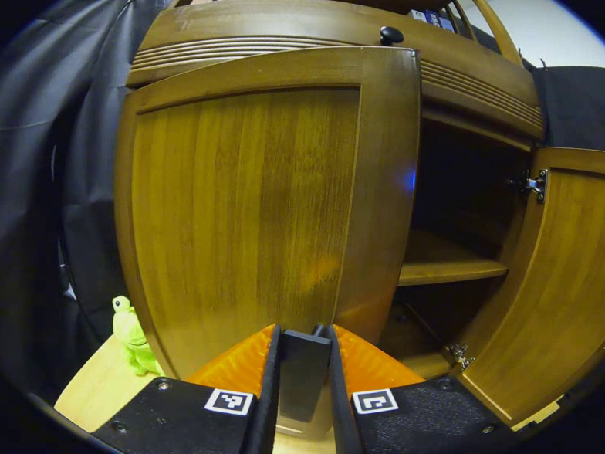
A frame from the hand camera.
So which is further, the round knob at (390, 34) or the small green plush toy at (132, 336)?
small green plush toy
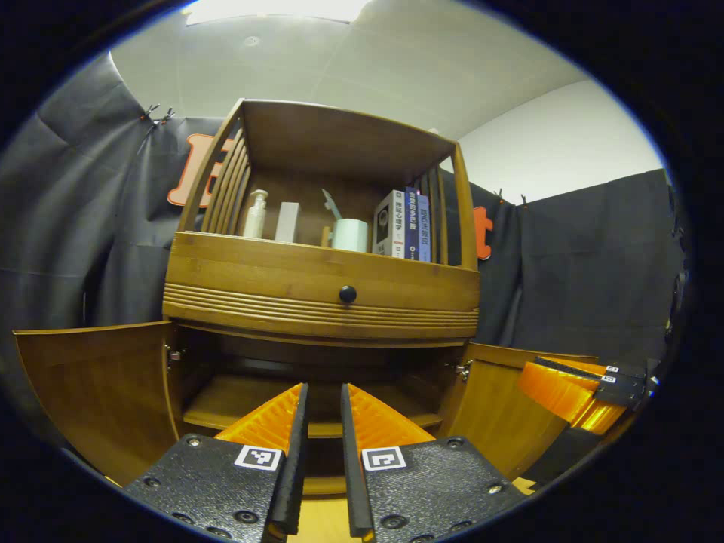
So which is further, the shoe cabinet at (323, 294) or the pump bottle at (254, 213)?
pump bottle
